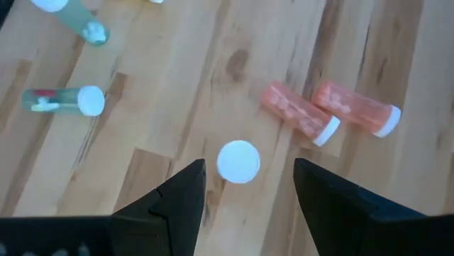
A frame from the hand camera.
Right or left: which way would the pink bottle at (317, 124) need to move to be horizontally centred in the frame? -> left
To bring the white cap at (238, 157) to the pink bottle, is the motion to the right or to the left in the image? -> right
